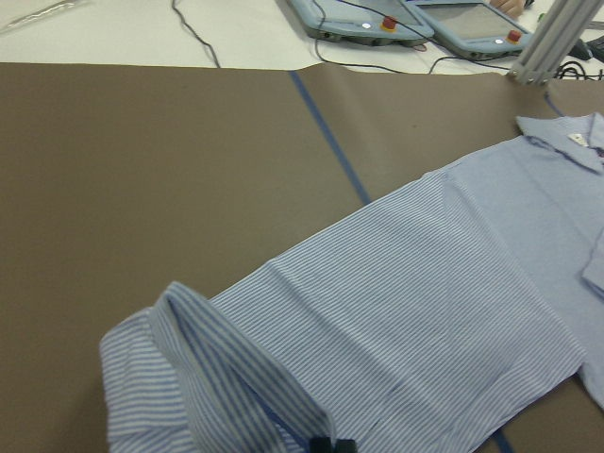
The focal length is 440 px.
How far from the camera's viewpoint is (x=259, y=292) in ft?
1.061

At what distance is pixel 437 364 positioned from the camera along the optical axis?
0.323 meters

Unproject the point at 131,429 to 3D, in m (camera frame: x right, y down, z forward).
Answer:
(-0.084, 0.099, 0.215)

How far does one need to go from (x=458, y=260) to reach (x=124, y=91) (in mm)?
360

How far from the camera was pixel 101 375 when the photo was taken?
0.258 m

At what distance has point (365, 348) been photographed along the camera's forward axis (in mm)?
317

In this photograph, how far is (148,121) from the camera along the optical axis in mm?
417

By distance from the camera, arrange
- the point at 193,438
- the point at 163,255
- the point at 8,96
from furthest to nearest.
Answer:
the point at 8,96
the point at 163,255
the point at 193,438

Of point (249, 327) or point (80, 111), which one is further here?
point (80, 111)

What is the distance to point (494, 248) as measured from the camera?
1.362 feet

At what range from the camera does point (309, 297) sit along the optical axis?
332 millimetres

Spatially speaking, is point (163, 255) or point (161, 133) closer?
point (163, 255)

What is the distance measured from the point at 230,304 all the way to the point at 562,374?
10.28 inches

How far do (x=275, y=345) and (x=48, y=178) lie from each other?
8.67 inches

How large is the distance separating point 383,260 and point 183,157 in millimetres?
201

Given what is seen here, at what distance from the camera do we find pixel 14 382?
0.800 feet

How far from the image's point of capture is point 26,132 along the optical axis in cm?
36.8

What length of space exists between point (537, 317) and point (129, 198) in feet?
1.173

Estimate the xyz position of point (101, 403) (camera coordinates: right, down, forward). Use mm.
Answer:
(-114, 99, 248)

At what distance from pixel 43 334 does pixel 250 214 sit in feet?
0.573

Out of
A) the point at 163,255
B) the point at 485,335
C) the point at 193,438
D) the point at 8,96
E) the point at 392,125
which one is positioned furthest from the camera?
the point at 392,125

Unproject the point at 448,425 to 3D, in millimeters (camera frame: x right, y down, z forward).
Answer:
(97, 130, 290)

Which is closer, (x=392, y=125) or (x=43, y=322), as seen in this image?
(x=43, y=322)
